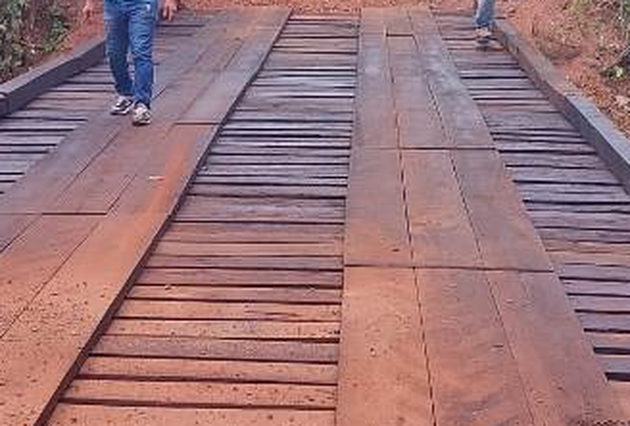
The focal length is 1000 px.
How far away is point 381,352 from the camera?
342 centimetres

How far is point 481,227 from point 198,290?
1371mm

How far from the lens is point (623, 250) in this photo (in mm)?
4475

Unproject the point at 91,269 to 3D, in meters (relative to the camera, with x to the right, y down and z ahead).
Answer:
(-0.91, 0.23, 4.16)

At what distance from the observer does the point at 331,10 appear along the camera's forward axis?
11401mm

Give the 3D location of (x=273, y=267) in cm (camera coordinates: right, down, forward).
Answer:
(-17, 23, 424)

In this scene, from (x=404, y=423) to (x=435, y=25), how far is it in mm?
7614

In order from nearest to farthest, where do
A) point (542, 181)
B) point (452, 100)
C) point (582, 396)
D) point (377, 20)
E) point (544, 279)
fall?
1. point (582, 396)
2. point (544, 279)
3. point (542, 181)
4. point (452, 100)
5. point (377, 20)

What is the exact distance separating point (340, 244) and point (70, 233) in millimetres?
1223

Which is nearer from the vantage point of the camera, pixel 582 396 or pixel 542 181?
pixel 582 396

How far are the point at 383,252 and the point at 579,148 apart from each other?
2242mm

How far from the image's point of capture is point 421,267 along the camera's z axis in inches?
163

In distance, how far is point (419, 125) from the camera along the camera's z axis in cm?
637

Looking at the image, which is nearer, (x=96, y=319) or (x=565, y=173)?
(x=96, y=319)

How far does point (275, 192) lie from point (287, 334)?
5.46ft

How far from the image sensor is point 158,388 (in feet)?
10.9

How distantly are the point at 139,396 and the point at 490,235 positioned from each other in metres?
1.90

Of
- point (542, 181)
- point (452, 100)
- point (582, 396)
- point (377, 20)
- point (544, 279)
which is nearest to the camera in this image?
point (582, 396)

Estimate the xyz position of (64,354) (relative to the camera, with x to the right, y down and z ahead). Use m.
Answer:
(-0.83, 0.47, 3.44)

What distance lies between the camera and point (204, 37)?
31.0ft

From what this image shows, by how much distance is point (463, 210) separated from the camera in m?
4.84

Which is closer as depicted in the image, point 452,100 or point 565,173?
point 565,173

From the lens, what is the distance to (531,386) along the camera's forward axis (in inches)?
126
